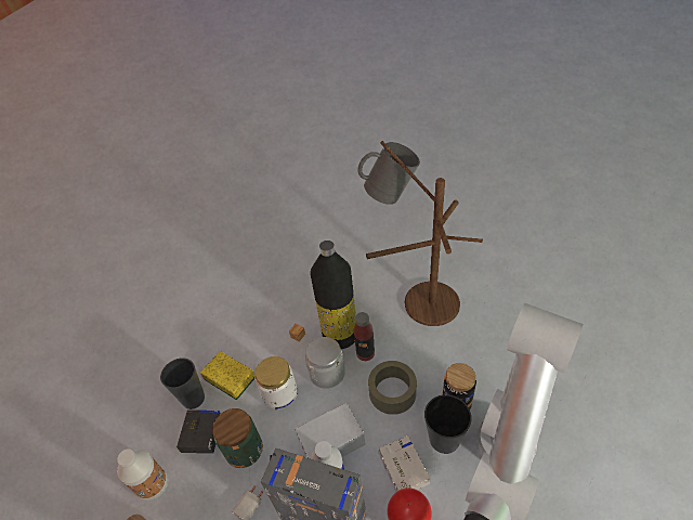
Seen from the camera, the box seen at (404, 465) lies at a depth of 100 centimetres.
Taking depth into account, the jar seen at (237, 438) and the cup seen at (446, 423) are 43 centimetres apart.
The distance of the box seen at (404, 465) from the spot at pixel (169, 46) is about 234 centimetres.
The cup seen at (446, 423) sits 107 centimetres from the camera.
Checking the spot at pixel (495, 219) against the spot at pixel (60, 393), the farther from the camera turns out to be the spot at pixel (495, 219).
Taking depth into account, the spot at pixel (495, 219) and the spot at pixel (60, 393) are 123 centimetres apart.
